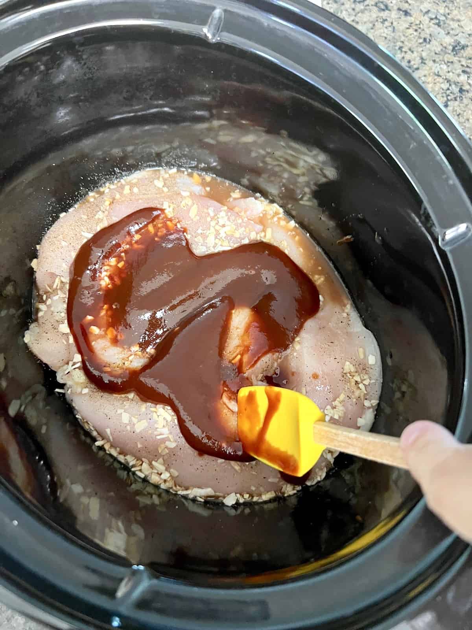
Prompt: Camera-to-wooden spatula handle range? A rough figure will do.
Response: In this image, the depth of the wooden spatula handle is roughly 0.29 m.

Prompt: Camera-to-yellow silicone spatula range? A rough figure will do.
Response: In this image, the depth of the yellow silicone spatula is roughly 0.34 m.

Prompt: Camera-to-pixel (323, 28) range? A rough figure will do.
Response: In this image, the depth of pixel (323, 28) is roughly 0.33 m.

